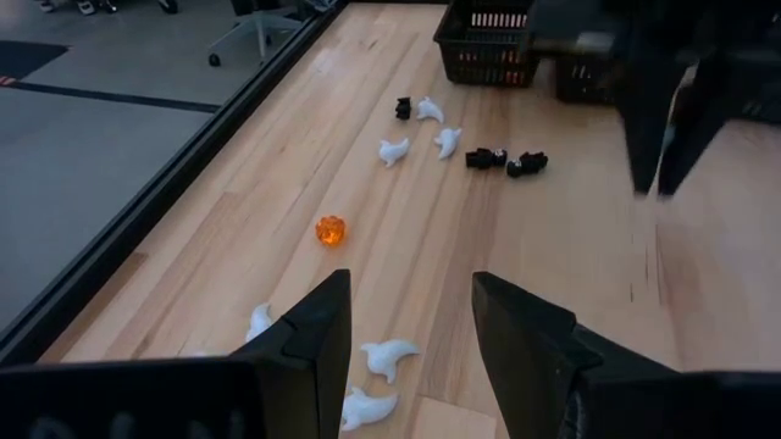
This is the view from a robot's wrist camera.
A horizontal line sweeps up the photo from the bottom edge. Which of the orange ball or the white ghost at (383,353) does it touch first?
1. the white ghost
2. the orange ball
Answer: 1
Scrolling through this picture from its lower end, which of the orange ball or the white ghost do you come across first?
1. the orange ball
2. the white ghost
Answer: 2
